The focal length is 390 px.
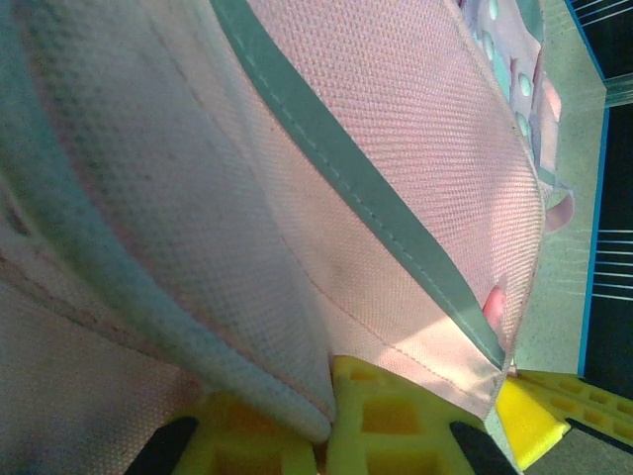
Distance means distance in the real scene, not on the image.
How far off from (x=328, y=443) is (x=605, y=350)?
28.95 inches

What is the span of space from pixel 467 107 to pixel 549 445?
0.152 metres

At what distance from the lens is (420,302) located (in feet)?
0.379

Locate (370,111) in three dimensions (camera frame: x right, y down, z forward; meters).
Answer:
(0.015, -0.034, 0.104)

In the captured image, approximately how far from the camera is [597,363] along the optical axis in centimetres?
61.2

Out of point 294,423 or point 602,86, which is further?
point 602,86

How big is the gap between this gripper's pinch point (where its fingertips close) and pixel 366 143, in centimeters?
6.1

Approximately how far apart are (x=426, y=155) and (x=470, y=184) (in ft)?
0.094

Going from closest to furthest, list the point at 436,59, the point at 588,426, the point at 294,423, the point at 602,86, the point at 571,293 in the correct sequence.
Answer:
the point at 294,423, the point at 436,59, the point at 588,426, the point at 571,293, the point at 602,86

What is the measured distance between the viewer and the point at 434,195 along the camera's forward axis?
0.413 feet

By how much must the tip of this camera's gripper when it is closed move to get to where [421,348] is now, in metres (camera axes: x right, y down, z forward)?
(0.032, 0.001, 0.030)

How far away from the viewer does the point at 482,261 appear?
14.8 cm

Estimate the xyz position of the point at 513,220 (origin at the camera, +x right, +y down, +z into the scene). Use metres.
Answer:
(0.085, -0.007, 0.165)

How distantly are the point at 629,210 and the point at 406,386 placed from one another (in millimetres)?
758

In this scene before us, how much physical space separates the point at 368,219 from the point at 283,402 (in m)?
0.051

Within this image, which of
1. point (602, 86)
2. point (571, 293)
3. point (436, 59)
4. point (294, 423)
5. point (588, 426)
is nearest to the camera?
point (294, 423)

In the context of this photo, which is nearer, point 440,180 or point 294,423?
point 294,423

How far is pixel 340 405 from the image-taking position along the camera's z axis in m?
0.068

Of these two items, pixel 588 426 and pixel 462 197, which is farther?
pixel 588 426

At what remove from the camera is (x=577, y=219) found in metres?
0.559

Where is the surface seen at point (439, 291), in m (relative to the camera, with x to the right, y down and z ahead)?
(0.038, 0.017, 0.119)

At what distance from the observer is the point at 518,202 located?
16.8 centimetres

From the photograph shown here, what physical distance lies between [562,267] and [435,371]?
1.585ft

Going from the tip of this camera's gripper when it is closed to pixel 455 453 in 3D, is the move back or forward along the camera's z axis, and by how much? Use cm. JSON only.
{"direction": "back", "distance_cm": 3.9}

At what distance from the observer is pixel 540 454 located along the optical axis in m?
0.173

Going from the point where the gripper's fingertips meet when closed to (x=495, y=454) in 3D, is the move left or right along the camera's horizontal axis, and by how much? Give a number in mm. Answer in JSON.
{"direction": "right", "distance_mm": 24}

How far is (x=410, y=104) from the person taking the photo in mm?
116
